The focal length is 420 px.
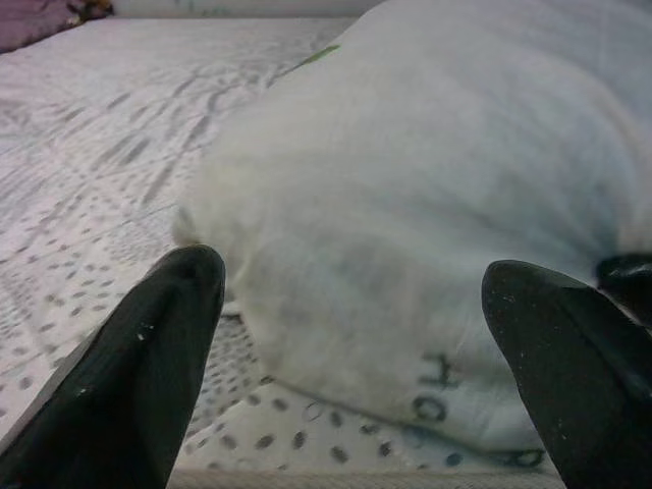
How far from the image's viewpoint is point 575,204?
0.486ft

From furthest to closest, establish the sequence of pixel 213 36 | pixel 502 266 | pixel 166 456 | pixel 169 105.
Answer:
pixel 213 36, pixel 169 105, pixel 502 266, pixel 166 456

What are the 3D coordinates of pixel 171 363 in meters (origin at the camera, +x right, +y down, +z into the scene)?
(-0.028, 0.021, 0.072)

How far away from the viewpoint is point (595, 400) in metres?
0.063

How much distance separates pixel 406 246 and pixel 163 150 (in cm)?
39.6

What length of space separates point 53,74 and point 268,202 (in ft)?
2.571

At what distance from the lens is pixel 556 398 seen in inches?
2.87

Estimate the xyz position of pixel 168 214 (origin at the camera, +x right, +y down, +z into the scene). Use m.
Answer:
(-0.142, -0.024, 0.362)

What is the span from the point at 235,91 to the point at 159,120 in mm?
154

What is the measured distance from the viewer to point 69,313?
0.267m

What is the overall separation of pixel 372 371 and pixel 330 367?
0.084 feet

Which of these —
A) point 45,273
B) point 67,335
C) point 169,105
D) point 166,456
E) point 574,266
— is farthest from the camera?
point 169,105

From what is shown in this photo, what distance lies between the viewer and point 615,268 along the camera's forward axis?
14.7cm

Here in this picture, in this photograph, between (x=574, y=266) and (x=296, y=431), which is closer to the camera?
(x=574, y=266)

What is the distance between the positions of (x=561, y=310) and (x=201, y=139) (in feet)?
1.618

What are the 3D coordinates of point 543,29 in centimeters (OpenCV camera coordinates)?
(11.0, -11.0, 21.4)

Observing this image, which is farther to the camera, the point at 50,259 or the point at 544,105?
the point at 50,259

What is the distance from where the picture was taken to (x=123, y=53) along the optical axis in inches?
34.52

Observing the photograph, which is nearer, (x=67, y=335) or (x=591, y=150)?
(x=591, y=150)

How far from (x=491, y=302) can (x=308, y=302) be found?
0.340 ft

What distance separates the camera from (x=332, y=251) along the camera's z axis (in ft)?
0.602

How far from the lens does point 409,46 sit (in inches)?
8.83

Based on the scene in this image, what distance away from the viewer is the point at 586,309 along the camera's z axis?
69 mm
